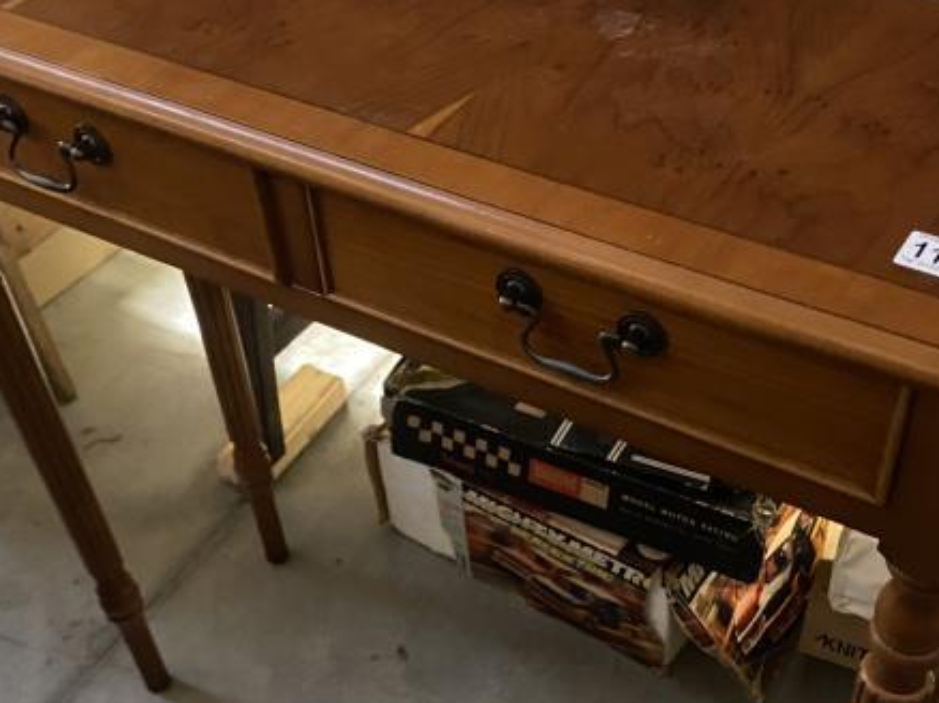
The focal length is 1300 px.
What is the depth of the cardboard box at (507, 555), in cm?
152.0
